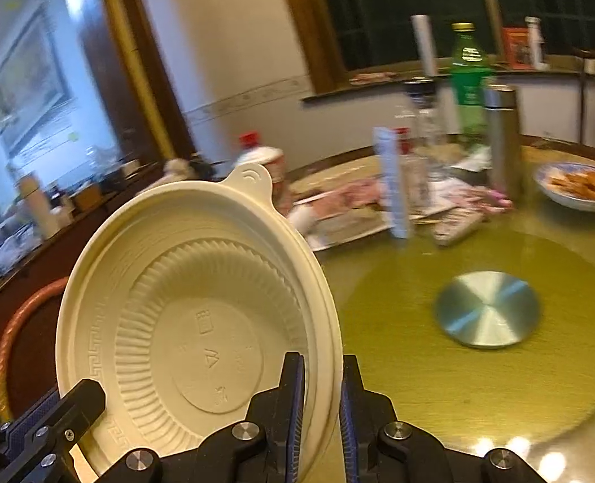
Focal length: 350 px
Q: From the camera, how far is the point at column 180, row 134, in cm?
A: 173.7 cm
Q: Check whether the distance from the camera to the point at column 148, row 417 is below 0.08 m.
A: no
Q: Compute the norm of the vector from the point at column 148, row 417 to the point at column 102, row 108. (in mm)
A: 1845 mm
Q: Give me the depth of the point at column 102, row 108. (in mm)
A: 1520 mm
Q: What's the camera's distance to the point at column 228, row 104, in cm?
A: 184.5 cm
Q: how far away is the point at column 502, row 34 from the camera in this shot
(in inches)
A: 46.9 in
